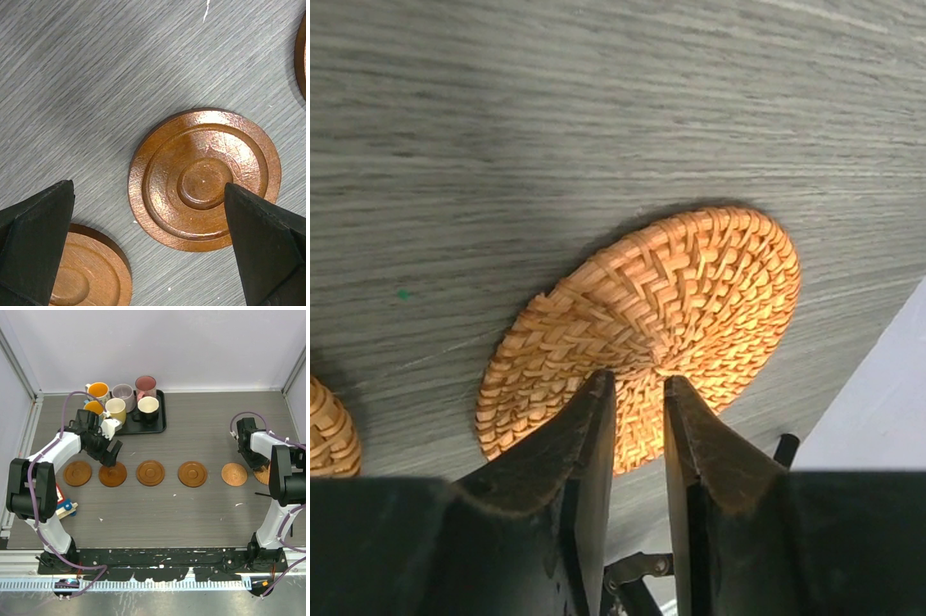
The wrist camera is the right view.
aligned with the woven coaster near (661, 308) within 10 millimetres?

No

